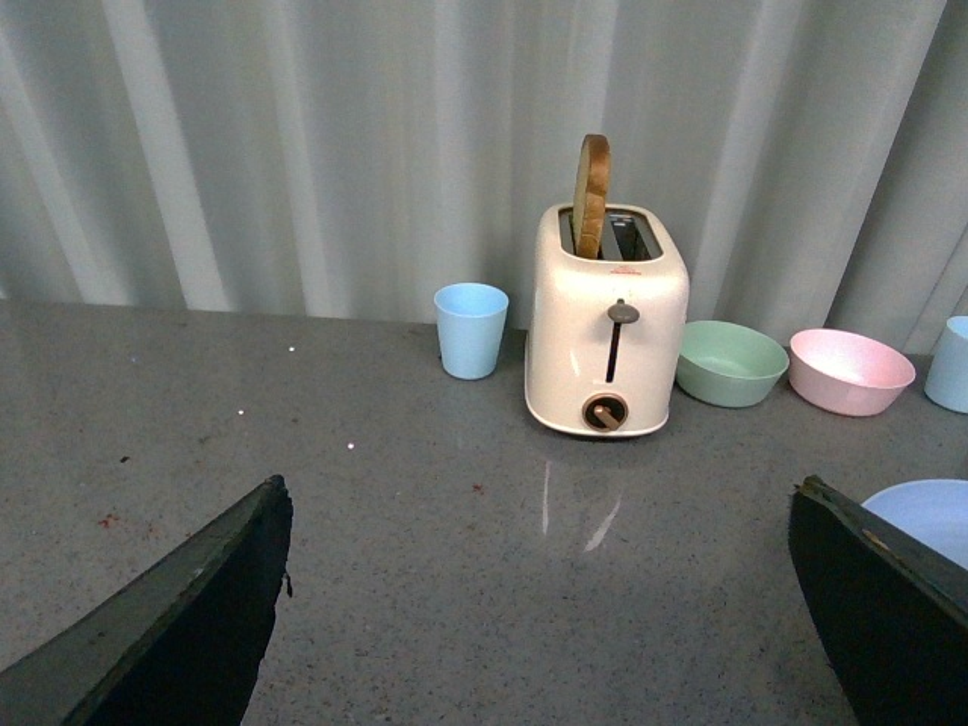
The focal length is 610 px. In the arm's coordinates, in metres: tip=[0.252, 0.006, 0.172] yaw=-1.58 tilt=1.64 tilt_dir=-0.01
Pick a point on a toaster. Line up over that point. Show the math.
Toaster: at (607, 313)
Spot straight below the gripper: below the image
Error right in the image ≈ 0.093 m
Error up in the image ≈ 0.370 m
Image right, in the arm's axes = (cos(yaw), sin(yaw)) = (cos(-1.58), sin(-1.58)) = (-0.009, -1.000)
Image up, in the arm's axes = (-sin(yaw), cos(yaw)) = (1.000, -0.009)
Move = error right × image right + error up × image up = 0.093 × (-0.009, -1.000) + 0.370 × (1.000, -0.009) = (0.369, -0.096) m
Target = tip + move = (0.252, 0.006) + (0.369, -0.096) = (0.621, -0.090) m
Distance to move = √(0.369² + (-0.096)²) = 0.381 m
Lined up to begin with (within 0.02 m)? 0.381 ≥ 0.02, so no
